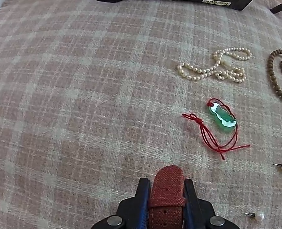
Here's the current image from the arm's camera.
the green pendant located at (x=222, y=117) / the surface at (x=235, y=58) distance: 8.5 cm
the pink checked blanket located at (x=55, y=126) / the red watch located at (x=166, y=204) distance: 11.9 cm
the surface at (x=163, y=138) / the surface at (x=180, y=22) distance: 15.2 cm
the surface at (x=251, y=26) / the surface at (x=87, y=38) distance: 23.0 cm
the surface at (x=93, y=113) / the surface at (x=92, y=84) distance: 3.0 cm
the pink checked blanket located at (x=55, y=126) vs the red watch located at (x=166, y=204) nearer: The red watch
